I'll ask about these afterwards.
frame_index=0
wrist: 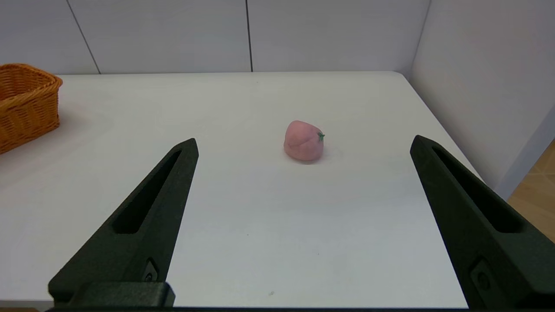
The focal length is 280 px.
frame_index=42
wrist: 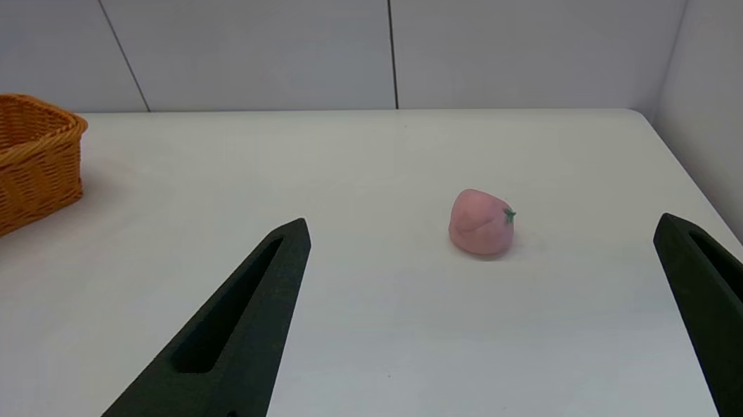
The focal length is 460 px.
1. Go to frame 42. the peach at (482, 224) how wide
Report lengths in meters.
0.055
